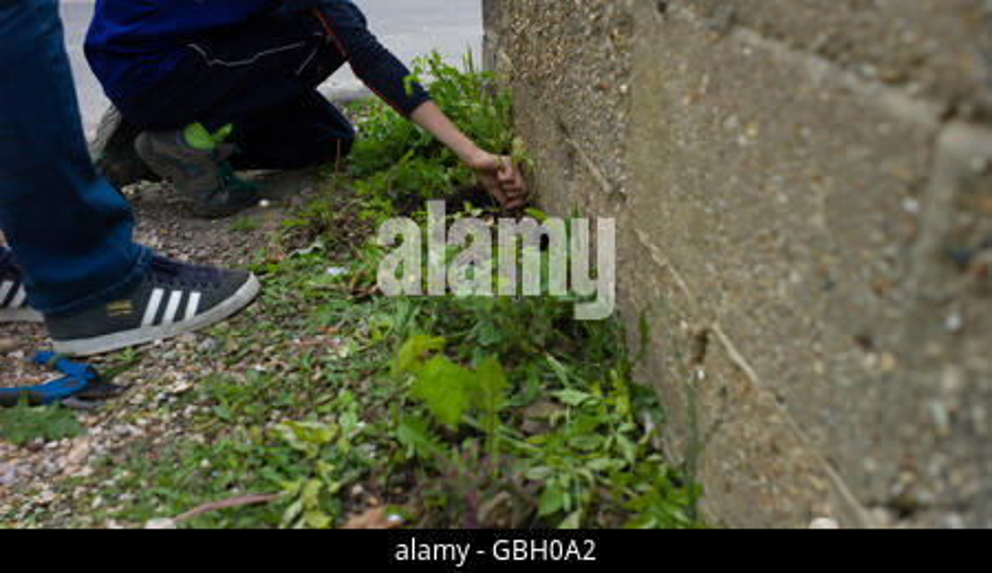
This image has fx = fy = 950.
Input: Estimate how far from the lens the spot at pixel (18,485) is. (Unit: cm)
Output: It's roughly 97.7 centimeters from the lens.
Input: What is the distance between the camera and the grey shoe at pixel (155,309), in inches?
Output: The grey shoe at pixel (155,309) sits about 45.1 inches away.
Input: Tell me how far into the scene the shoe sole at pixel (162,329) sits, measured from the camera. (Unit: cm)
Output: Approximately 114.9 centimeters.
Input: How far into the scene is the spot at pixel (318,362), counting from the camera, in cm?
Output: That's 107.9 centimeters.
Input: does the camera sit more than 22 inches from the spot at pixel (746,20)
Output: Yes.
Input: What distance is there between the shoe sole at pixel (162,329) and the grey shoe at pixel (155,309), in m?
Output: approx 0.025 meters
